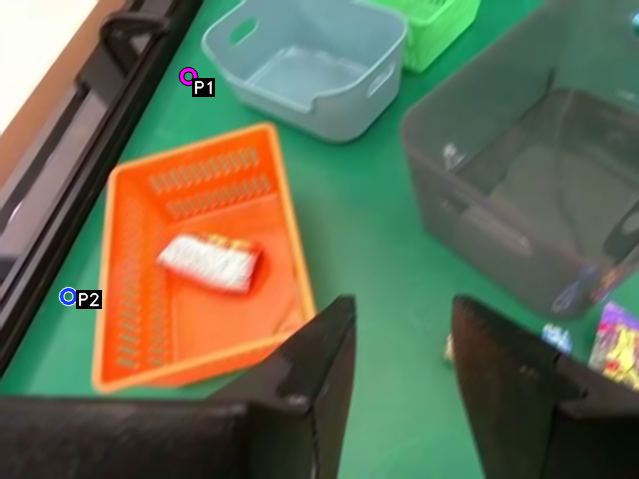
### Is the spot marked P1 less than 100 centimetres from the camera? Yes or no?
Yes.

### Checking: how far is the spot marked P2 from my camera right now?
I'd say 32 centimetres.

